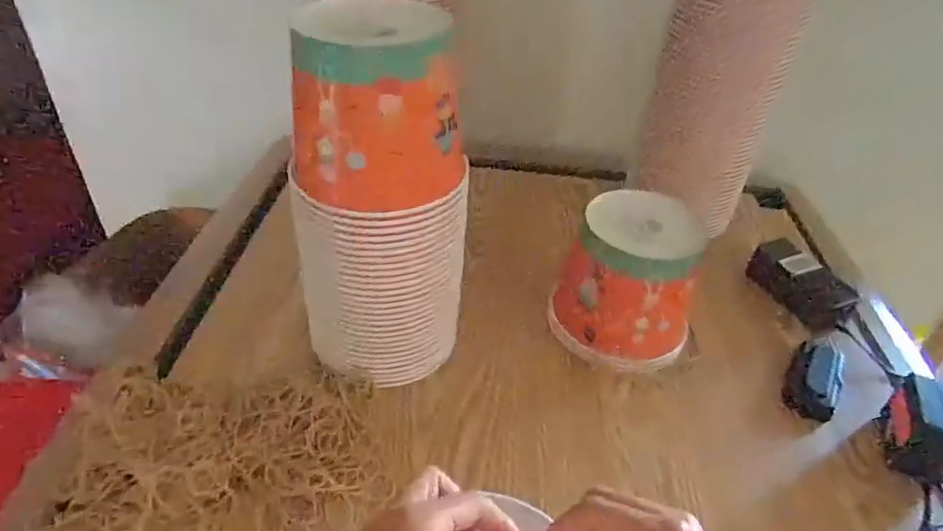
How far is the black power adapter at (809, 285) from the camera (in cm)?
77.3
